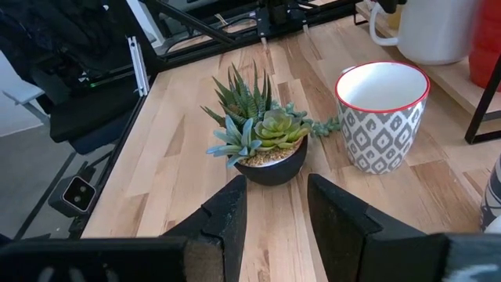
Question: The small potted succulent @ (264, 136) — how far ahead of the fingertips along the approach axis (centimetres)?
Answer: 17.0 cm

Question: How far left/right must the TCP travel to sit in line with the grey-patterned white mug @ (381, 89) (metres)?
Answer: 0.130 m right

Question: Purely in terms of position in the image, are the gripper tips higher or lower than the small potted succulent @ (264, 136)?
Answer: Lower

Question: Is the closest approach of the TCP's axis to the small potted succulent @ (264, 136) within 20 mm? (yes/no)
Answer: No

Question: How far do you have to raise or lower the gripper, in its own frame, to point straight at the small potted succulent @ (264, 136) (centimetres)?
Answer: 3.8 cm down

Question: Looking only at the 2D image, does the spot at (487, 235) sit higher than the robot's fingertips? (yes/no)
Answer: No

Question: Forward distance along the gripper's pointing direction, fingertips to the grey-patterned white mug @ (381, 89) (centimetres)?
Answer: 18.9 cm

